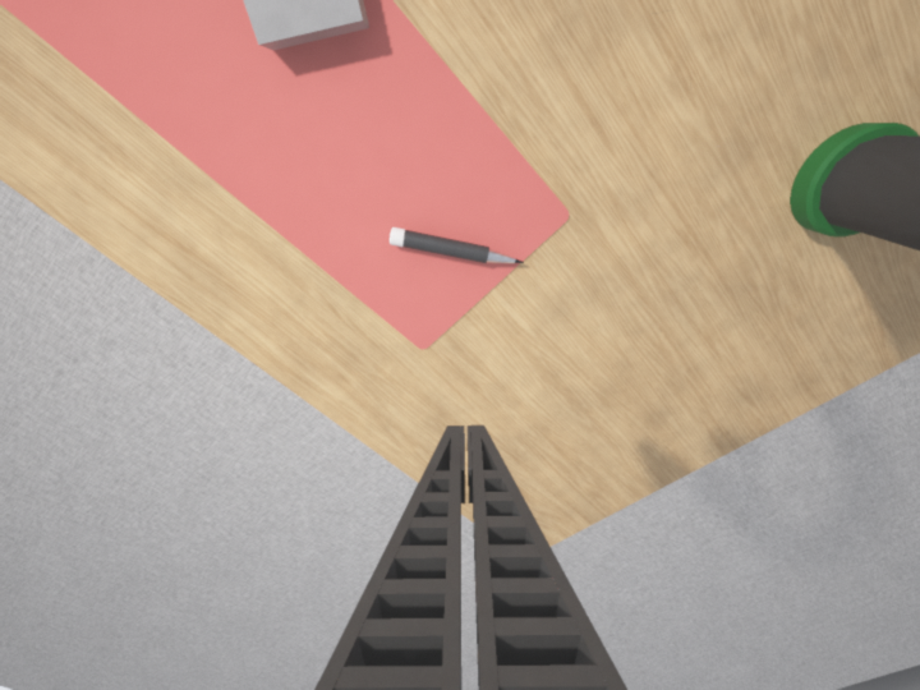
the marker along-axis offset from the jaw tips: 25.3 cm
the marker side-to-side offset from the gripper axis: Left 1.4 cm
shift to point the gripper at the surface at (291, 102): Left 13.8 cm, up 12.0 cm
